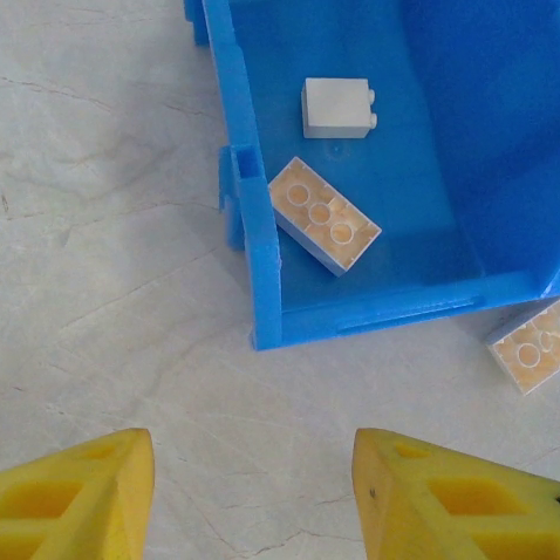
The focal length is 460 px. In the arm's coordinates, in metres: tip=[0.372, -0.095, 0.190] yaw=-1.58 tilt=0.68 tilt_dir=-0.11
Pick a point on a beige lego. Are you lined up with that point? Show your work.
Beige lego: pixel (329, 226)
Spot straight below the gripper: (226, 408)
Offset right in the image ≈ 0.055 m
Offset up in the image ≈ 0.098 m
Image right, in the arm's axes = (cos(yaw), sin(yaw)) = (cos(-1.58), sin(-1.58)) = (-0.009, -1.000)
Image up, in the arm's axes = (-sin(yaw), cos(yaw)) = (1.000, -0.009)
Move = offset right · image right + offset up · image up = 0.055 · (-0.009, -1.000) + 0.098 · (1.000, -0.009) = (0.098, -0.056) m
New position = tip + move = (0.372, -0.095) + (0.098, -0.056) = (0.470, -0.151) m
Length of the move = √(0.098² + (-0.056)²) = 0.113 m
Lined up (within 0.02 m)? 0.113 ≥ 0.02, so no
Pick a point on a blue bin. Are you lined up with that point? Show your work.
Blue bin: pixel (491, 173)
Spot straight below the gripper: (226, 408)
Offset right in the image ≈ 0.138 m
Offset up in the image ≈ 0.120 m
Image right, in the arm's axes = (cos(yaw), sin(yaw)) = (cos(-1.58), sin(-1.58)) = (-0.009, -1.000)
Image up, in the arm's axes = (-sin(yaw), cos(yaw)) = (1.000, -0.009)
Move = offset right · image right + offset up · image up = 0.138 · (-0.009, -1.000) + 0.120 · (1.000, -0.009) = (0.119, -0.139) m
New position = tip + move = (0.372, -0.095) + (0.119, -0.139) = (0.491, -0.234) m
Length of the move = √(0.119² + (-0.139)²) = 0.183 m
Lined up (within 0.02 m)? 0.183 ≥ 0.02, so no
